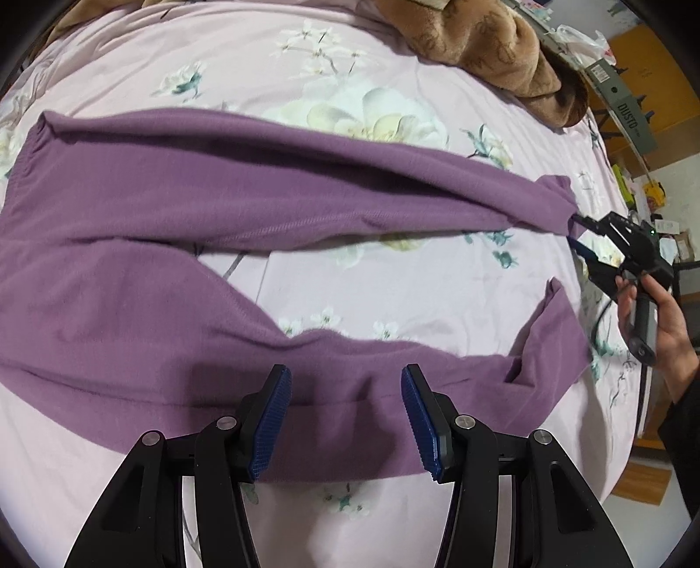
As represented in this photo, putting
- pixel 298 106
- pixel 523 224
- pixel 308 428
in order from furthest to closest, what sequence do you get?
pixel 523 224 > pixel 298 106 > pixel 308 428

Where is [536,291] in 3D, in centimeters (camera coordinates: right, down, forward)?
(20.5, -0.9, 24.5)

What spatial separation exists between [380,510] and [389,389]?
9.7cm

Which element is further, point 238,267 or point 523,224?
point 523,224

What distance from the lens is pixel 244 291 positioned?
174 millimetres

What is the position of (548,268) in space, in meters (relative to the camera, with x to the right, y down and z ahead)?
(0.237, -0.037, 0.255)

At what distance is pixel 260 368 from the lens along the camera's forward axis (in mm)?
151

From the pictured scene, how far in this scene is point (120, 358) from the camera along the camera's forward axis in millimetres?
126

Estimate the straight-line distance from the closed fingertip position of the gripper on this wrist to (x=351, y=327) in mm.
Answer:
60

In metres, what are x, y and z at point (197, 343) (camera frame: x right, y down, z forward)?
(-0.093, 0.027, 0.145)

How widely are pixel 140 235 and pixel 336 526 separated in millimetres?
244

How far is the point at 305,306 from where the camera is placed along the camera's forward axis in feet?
0.596

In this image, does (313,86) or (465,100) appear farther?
(465,100)

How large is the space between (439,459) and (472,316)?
0.584ft

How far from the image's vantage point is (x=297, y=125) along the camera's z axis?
20.1 centimetres

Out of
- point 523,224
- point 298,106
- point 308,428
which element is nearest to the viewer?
point 308,428

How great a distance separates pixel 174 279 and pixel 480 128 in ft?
1.188

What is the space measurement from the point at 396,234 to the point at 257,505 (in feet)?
0.740

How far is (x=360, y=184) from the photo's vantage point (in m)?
0.190

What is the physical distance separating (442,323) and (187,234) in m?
0.200

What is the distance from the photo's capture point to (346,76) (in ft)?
0.718

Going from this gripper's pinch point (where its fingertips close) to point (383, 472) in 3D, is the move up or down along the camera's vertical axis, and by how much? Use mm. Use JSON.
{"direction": "down", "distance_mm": 82}

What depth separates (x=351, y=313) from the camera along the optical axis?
0.622 feet

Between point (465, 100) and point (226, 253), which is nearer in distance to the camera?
point (226, 253)

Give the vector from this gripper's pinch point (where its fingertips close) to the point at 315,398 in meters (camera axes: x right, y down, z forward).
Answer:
(-0.021, 0.026, 0.026)

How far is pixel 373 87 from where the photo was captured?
0.227 metres

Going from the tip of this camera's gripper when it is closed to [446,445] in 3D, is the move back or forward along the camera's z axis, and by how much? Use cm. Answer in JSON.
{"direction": "back", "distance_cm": 6.5}
